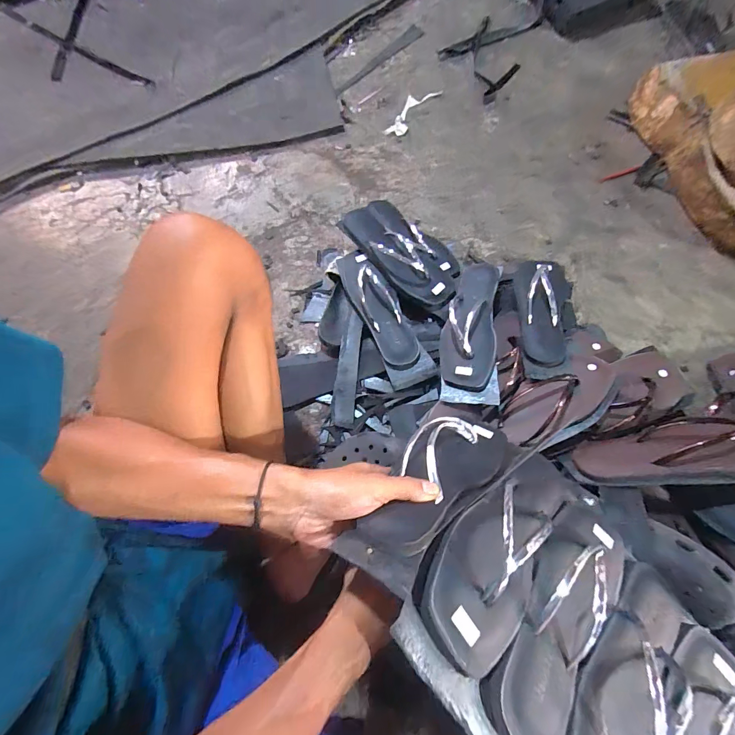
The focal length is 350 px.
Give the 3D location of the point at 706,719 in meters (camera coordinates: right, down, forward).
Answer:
(0.286, 0.297, 0.299)

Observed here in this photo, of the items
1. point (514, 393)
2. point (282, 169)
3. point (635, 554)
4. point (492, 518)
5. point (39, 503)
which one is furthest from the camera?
point (282, 169)

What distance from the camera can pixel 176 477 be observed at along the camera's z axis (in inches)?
11.64

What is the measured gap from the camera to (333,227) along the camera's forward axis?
0.724 metres

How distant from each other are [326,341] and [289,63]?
710mm

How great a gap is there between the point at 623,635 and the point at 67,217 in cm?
107.0

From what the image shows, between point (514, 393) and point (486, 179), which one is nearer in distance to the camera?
point (514, 393)

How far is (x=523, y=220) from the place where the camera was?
711 mm

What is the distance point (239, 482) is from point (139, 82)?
991 millimetres

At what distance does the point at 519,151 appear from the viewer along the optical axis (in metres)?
0.750

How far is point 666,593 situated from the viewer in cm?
37.7

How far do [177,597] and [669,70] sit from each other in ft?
3.771

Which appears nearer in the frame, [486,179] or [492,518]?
[492,518]

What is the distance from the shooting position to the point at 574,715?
0.272 metres

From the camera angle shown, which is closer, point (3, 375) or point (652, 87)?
point (3, 375)

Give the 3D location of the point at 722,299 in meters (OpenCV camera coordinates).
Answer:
(0.630, -0.121, 0.630)

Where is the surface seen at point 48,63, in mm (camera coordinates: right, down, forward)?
(-766, -729, 851)

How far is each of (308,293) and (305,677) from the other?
0.558m

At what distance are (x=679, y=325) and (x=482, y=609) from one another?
63.0 centimetres

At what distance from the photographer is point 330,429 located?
556 millimetres

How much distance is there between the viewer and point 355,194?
75.2 centimetres

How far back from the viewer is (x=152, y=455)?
0.984ft

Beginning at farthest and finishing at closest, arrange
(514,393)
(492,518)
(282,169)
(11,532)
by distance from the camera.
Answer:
(282,169) > (514,393) > (492,518) > (11,532)
